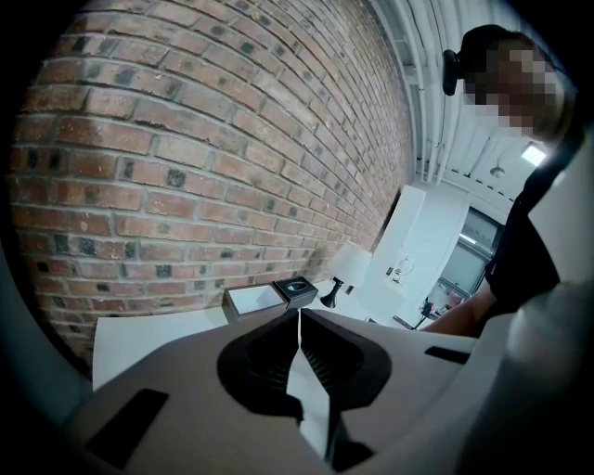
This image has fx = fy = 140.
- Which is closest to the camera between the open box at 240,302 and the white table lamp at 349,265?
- the open box
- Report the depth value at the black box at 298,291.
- 59.3 cm
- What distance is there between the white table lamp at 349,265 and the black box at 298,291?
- 26.7 cm
